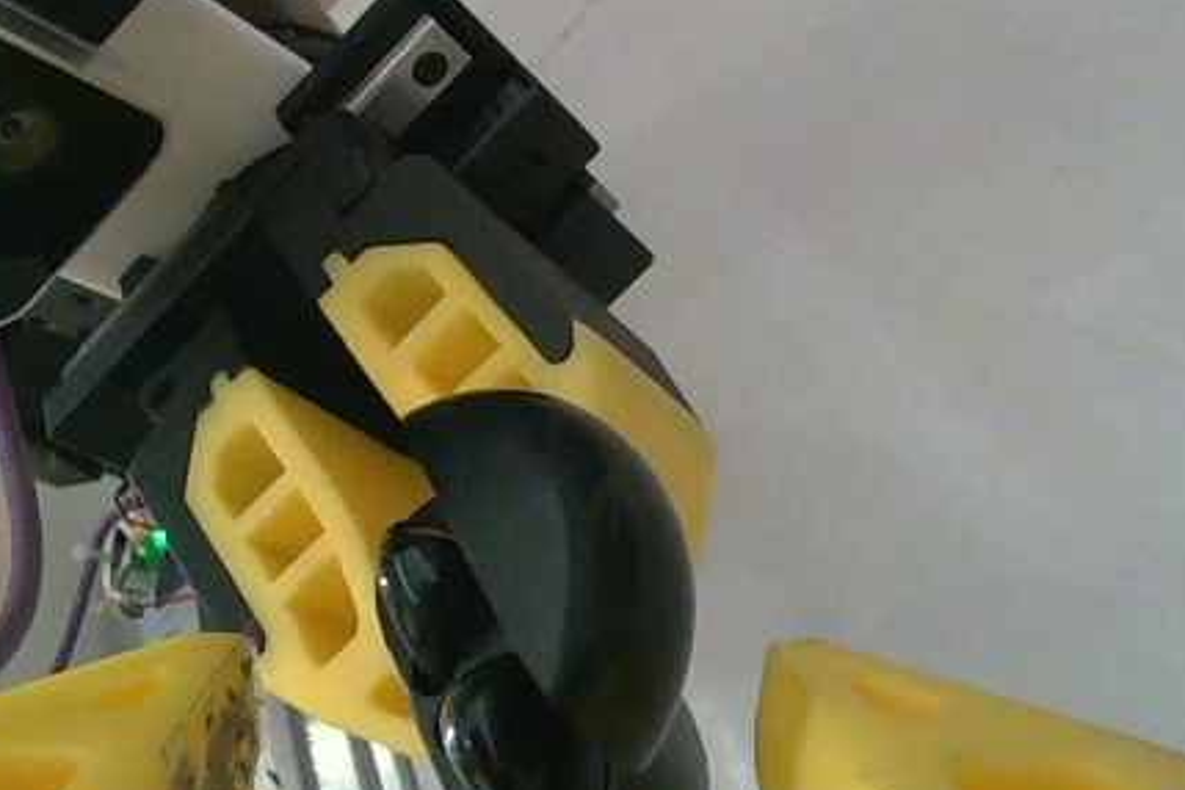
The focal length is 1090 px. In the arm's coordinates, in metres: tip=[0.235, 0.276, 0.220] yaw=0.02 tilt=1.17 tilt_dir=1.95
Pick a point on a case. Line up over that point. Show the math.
Case: pixel (567, 603)
Going straight down, the gripper lands at: (525, 692)
Gap right in the picture ≈ 0.005 m
Gap up in the picture ≈ 0.007 m
Picture right, in the arm's axes = (cos(yaw), sin(yaw)) = (cos(0.02), sin(0.02)) = (1.000, 0.020)
Picture up, in the arm's axes = (-sin(yaw), cos(yaw)) = (-0.020, 1.000)
Move = gap right × picture right + gap up × picture up = 0.005 × (1.000, 0.020) + 0.007 × (-0.020, 1.000) = (0.005, 0.007) m
Target = tip + move = (0.235, 0.276) + (0.005, 0.007) = (0.240, 0.283) m
Length of the move = √(0.005² + 0.007²) = 0.009 m
Lined up already (within 0.02 m)? 0.009 < 0.02, so yes
